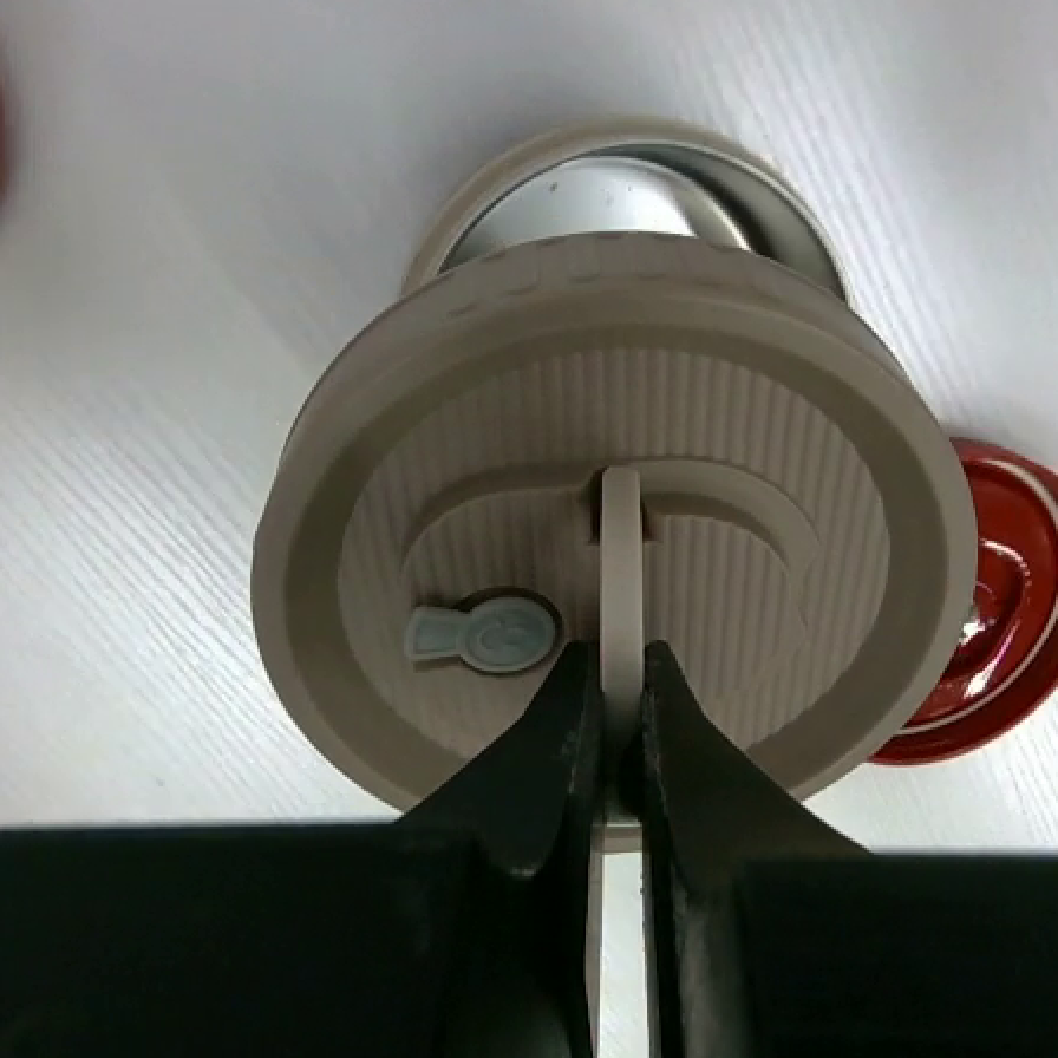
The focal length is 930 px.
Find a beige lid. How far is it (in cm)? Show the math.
Pixel: (813, 541)
Opposite edges: (260, 527), (969, 507)
Size in the image = sqrt((969 - 260)^2 + (527 - 507)^2) = 709 px
Real size ≈ 10.4 cm
Depth = focal length * real size / size in the image = 930 * 10.4 / 709 = 13.6 cm
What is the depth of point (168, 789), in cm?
29.7
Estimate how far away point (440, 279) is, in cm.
12.7
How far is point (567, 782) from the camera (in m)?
0.09
